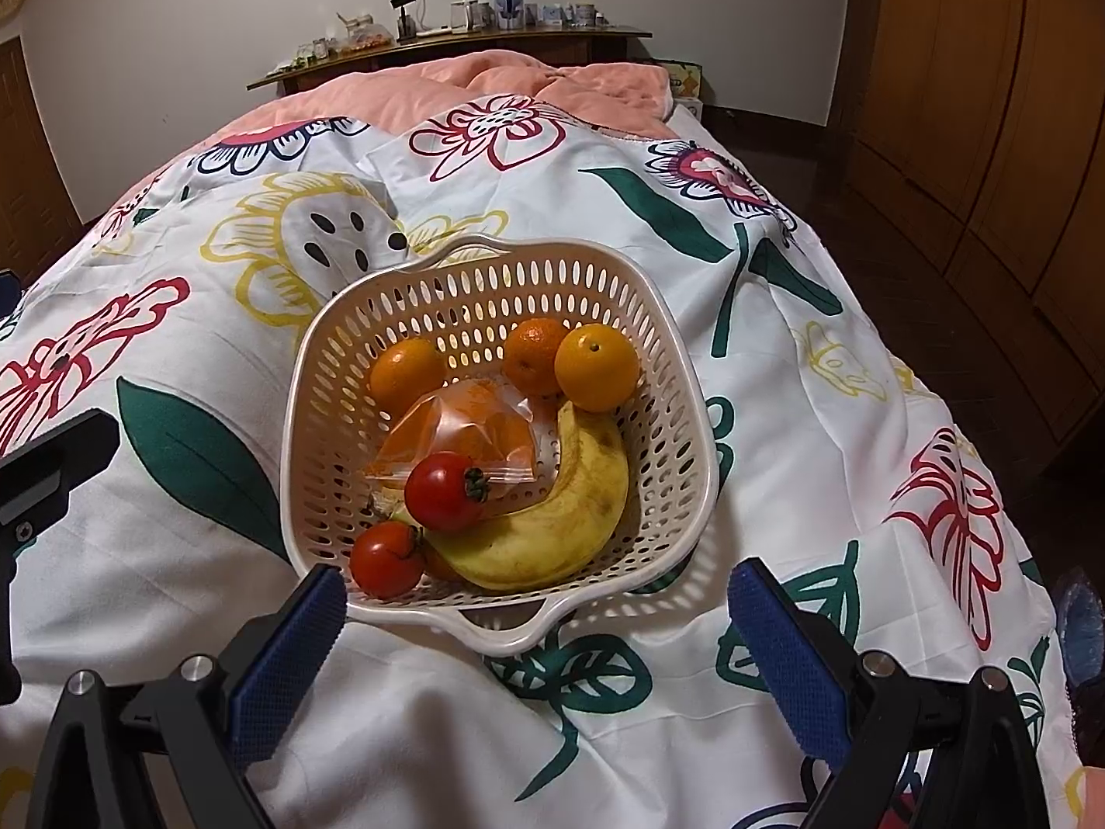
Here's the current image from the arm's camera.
In terms of real-world dimensions, which object is larger, the white basket located at column 469, row 303 or the tomato located at column 448, row 490?
=> the white basket
i need to know: does the white basket located at column 469, row 303 go farther from the camera or closer to the camera when it's moved to the tomato located at column 448, row 490?
=> closer
Measured from the tomato located at column 448, row 490, is the white basket located at column 469, row 303 up or down in the camera frame?
=> up
Picture-wise, is the orange located at column 594, row 363 up or down from the tomato located at column 448, row 490?
=> up
